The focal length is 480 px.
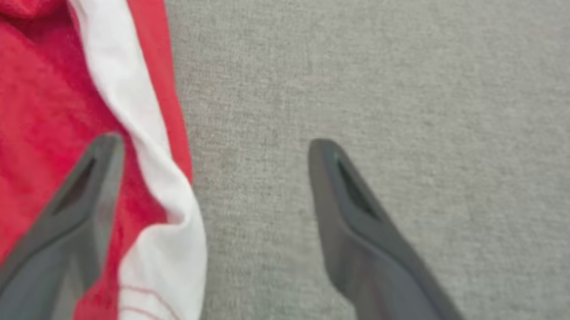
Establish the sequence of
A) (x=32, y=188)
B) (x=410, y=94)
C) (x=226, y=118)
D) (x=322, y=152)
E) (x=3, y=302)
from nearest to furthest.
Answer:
(x=3, y=302)
(x=322, y=152)
(x=32, y=188)
(x=226, y=118)
(x=410, y=94)

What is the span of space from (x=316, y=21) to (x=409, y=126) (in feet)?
0.236

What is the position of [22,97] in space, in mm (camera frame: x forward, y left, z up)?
(148, 87, 21)

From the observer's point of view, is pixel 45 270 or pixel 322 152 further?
pixel 322 152

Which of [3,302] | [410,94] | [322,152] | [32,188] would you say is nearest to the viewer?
[3,302]

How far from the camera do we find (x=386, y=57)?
21.3 cm

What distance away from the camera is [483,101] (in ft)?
0.672

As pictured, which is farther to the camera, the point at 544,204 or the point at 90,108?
the point at 544,204

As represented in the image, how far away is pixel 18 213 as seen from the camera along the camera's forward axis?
0.133 meters

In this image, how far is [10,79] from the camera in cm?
14.9

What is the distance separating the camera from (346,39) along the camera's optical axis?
218 millimetres

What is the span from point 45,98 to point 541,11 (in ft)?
0.824

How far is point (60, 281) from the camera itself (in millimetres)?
72

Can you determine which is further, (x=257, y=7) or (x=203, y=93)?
(x=257, y=7)

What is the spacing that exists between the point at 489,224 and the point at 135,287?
11.4cm

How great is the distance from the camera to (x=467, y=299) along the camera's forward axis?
147 millimetres

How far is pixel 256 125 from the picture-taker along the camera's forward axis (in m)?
0.174

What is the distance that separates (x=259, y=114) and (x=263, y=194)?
3.5 cm

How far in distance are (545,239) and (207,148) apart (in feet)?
0.370

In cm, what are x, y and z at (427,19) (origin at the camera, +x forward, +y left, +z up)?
(24.1, -6.9, 7.0)

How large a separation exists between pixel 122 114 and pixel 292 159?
0.063 meters

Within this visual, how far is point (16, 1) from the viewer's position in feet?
0.508

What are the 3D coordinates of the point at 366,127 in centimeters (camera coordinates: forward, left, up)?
(18.3, -3.0, 1.2)
